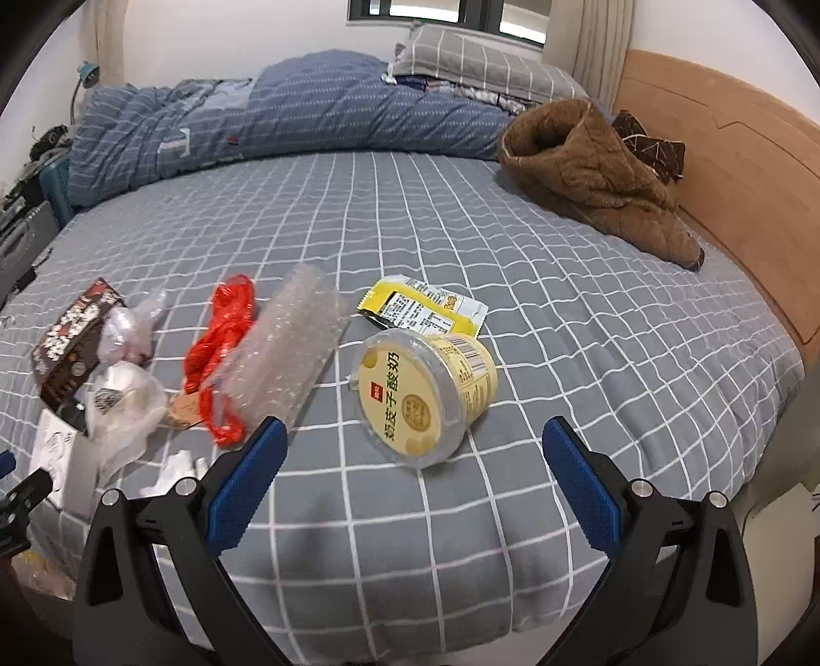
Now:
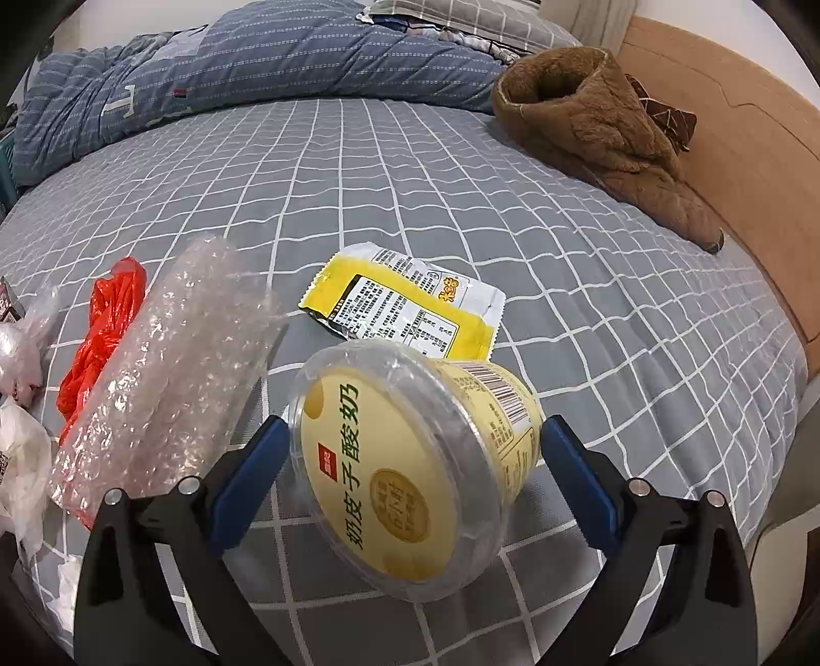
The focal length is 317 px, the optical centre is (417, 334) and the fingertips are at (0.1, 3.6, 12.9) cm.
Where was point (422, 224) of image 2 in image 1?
[436, 262]
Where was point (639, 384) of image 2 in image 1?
[589, 366]
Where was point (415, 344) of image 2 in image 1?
[428, 329]
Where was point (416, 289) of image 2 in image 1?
[430, 301]
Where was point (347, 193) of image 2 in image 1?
[384, 240]
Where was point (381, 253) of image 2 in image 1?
[408, 280]
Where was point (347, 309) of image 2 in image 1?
[388, 309]
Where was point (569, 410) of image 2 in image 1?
[528, 377]
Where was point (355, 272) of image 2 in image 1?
[393, 290]
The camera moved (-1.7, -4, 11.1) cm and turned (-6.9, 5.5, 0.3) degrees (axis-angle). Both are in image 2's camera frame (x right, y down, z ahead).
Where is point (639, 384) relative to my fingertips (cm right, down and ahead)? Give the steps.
In image 1: (589, 366)
Lens distortion: too large to triangulate
Depth by eye ~ 18.5 cm
Right of the camera ~ 16.1 cm
Down from the camera ~ 3.7 cm
Offset = (right, down, depth) - fingertips = (16.1, 3.7, 18.5) - (0.1, 3.6, 12.9) = (16.0, 0.1, 5.6) cm
Between the fingers? no
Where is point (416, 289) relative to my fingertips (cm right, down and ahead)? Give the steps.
In image 1: (430, 301)
Lens distortion: small
Corrected for the turn = (430, 301) rotated by (6.9, -5.5, -0.3) degrees = (399, 262)
Shift in y = 262 - 289 = -27 px
Pixels from centre = 262 - 334 = -72 px
Depth = (focal length * move down - pixels from centre * move ahead) / shift = (317 * (-4) - (-72) * 11.1) / (-27) = (-1268 - (-799.2)) / (-27) = -468.8 / (-27) = 17.4 cm
Right of the camera = (x - centre x) * depth / focal length = (416 - 417) * 17.4 / 317 = -0.1 cm
Down from the camera = (y - centre y) * depth / focal length = (289 - 334) * 17.4 / 317 = -2.5 cm
Offset = (right, down, depth) - fingertips = (-0.1, -2.5, 17.4) - (0.1, 3.6, 12.9) = (-0.2, -6.1, 4.5) cm
Between the fingers? no
